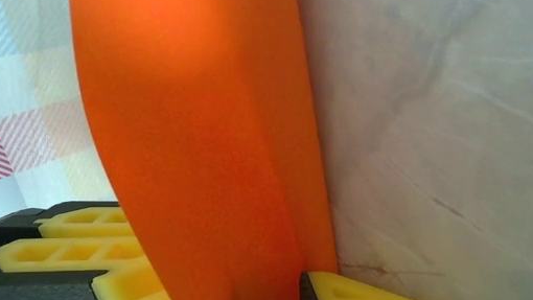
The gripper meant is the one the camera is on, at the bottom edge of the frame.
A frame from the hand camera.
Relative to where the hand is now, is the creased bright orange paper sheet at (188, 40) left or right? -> left
